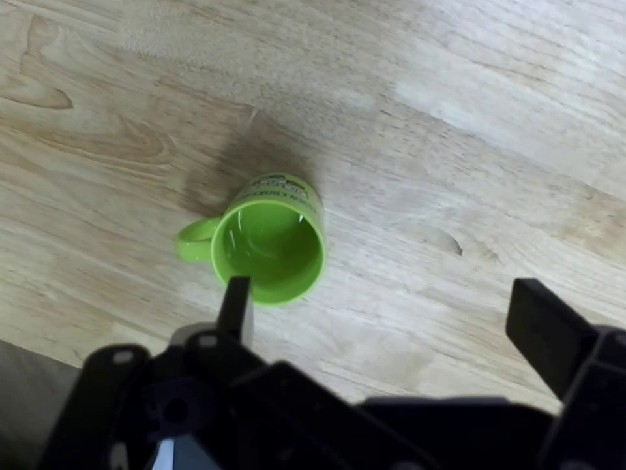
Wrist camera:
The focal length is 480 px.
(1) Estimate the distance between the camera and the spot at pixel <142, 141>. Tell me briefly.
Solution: Around 41.6 centimeters.
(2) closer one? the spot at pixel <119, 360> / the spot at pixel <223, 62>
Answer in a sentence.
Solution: The spot at pixel <119, 360> sits closer.
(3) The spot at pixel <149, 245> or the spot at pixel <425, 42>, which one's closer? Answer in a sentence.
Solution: That would be the spot at pixel <425, 42>.
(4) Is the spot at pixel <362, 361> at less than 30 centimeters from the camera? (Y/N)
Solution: N
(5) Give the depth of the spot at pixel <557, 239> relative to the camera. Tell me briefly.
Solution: Around 44.3 centimeters.
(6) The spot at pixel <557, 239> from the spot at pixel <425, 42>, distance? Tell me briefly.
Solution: Roughly 21.4 centimeters in a straight line.
